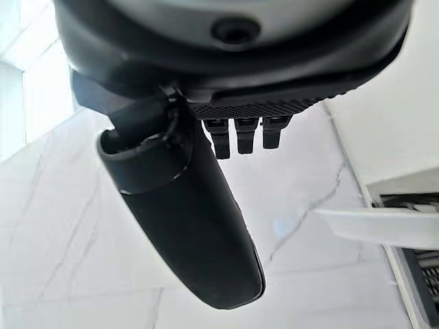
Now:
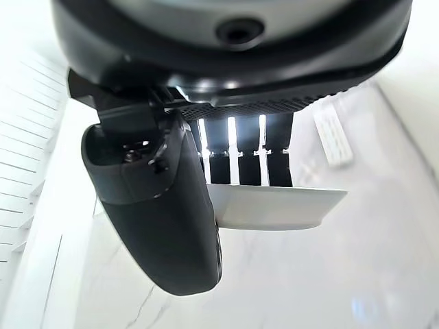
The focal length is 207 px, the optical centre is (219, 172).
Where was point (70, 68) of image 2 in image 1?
on the gripper
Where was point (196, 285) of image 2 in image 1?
on the gripper
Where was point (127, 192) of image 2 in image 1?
on the gripper
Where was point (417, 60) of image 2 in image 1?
out of view
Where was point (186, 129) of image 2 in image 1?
moved
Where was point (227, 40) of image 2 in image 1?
on the gripper
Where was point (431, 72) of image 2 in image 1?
out of view
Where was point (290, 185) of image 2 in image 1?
moved
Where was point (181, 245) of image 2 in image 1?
on the gripper
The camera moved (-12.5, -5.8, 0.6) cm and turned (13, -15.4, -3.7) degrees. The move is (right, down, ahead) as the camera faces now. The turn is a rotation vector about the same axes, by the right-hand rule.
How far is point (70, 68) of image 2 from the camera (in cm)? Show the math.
In image 1: it moves with the camera, so can't triangulate
Depth ≈ 5.1 cm
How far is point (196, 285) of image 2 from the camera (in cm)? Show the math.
In image 1: it moves with the camera, so can't triangulate
Depth ≈ 7.8 cm
